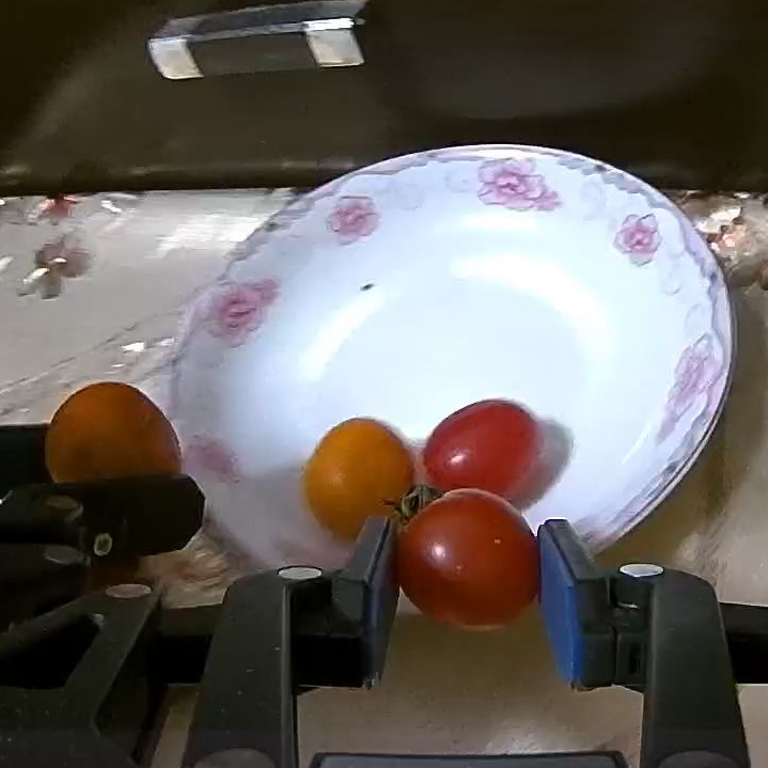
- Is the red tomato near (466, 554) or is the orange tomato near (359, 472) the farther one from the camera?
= orange tomato
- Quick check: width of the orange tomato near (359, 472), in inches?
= 1.3
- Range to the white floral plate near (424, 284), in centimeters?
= 29.3
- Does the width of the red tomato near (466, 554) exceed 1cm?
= yes
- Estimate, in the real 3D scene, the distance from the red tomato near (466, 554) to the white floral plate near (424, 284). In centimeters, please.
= 17.3
